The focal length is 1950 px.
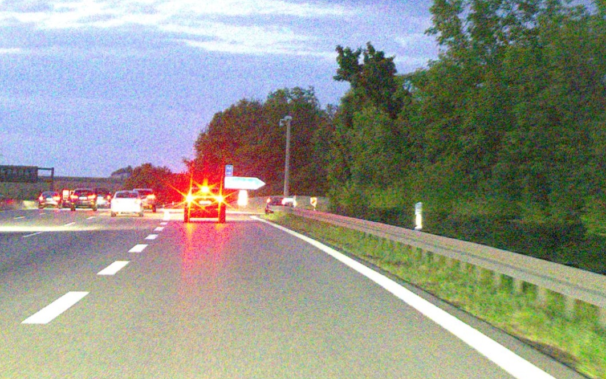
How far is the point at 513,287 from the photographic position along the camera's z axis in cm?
2780

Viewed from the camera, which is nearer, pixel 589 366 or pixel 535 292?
pixel 589 366

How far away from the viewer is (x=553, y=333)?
20.2 metres

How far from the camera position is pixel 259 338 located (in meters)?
19.6

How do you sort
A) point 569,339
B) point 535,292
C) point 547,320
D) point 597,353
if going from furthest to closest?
point 535,292, point 547,320, point 569,339, point 597,353

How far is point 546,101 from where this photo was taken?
5959cm

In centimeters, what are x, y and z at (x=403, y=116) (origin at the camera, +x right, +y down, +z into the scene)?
(405, -291, 7838)

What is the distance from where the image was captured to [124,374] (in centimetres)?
1588

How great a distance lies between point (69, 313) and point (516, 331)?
5550 mm

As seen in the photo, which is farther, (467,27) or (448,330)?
(467,27)

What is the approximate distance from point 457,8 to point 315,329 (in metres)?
46.0

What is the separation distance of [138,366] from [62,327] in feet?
15.7

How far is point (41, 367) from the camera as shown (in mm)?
16322

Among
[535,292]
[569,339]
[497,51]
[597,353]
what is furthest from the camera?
[497,51]

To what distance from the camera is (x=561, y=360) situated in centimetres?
1738

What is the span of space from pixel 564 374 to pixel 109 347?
15.2ft

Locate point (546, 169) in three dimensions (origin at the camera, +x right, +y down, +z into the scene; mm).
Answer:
(6469, -519, 52002)

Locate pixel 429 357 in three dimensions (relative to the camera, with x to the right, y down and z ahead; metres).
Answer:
(1.14, 1.51, 17.66)

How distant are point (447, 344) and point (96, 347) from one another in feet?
11.1

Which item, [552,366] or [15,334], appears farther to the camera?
[15,334]

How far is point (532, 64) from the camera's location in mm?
61209

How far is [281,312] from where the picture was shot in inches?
930

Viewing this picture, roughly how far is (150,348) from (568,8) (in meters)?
50.3
